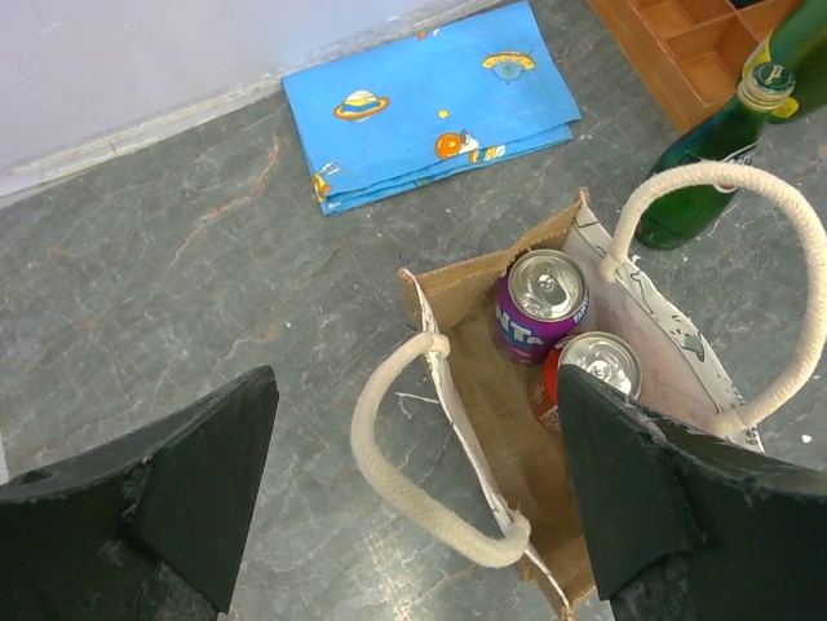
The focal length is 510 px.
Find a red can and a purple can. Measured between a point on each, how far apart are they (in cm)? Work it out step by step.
Red can: pixel (601, 355), depth ≈ 32.6 cm
Purple can: pixel (544, 291), depth ≈ 34.6 cm
Difference in the image plane ≈ 5.3 cm
Depth difference = 34.6 − 32.6 = 2.0 cm
Distance = √(difference in the image plane² + depth difference²) = √(5.3² + 2.0²) = 5.7 cm
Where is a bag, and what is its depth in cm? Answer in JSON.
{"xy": [518, 459], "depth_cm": 41.6}
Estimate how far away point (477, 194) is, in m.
0.505
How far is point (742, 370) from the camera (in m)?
0.432
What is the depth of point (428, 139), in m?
0.518
